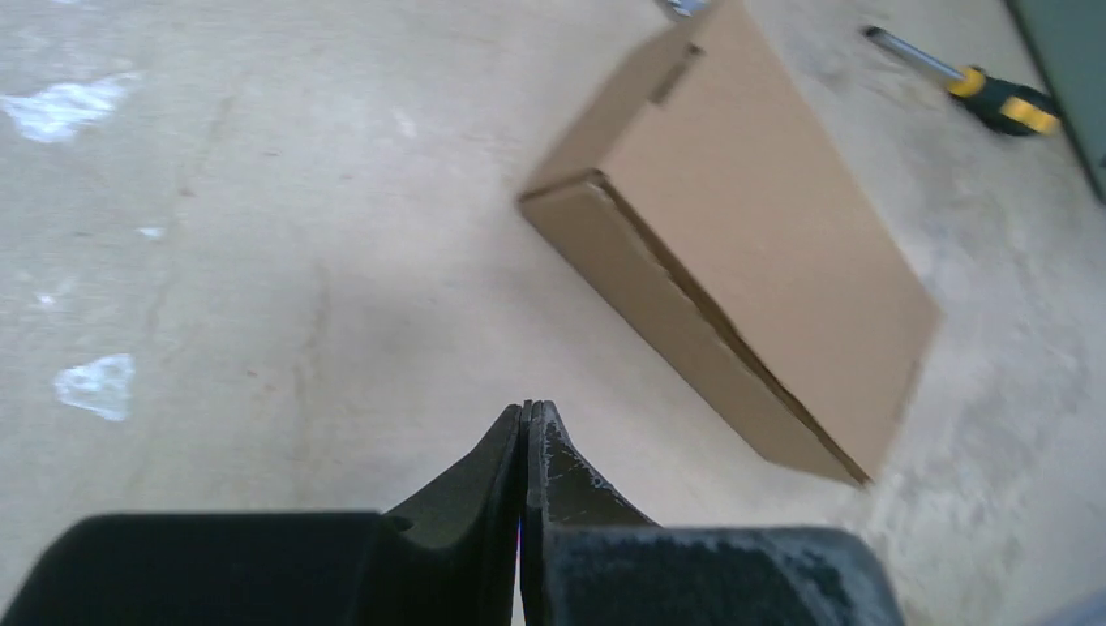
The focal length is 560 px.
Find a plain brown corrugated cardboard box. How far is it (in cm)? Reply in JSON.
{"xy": [697, 201], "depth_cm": 17.9}
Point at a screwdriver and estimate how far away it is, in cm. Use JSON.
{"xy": [1011, 107], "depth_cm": 37.2}
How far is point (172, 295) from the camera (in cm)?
15.0
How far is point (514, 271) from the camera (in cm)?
20.4
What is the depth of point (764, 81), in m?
0.197
